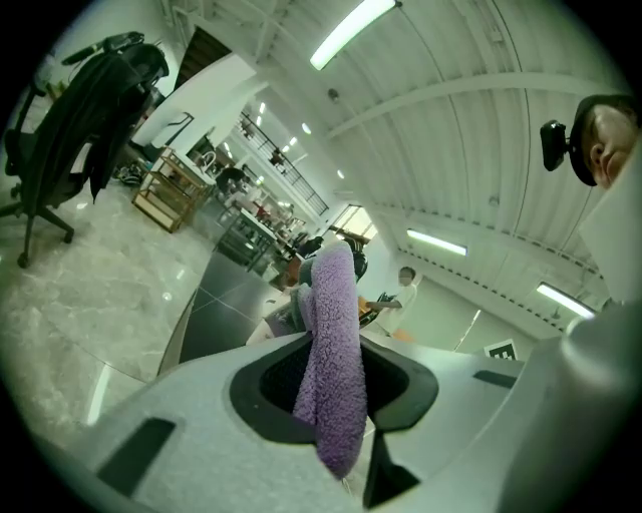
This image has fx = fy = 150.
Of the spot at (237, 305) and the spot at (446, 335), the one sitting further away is the spot at (446, 335).
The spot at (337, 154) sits 2.7 m from the camera.
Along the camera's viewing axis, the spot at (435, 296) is 3.6 m out.
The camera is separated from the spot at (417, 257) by 4.2 m.
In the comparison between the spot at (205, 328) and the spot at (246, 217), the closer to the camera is the spot at (205, 328).
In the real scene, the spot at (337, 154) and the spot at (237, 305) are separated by 3.2 m, point to point.
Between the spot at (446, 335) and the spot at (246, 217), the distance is 5.0 m.
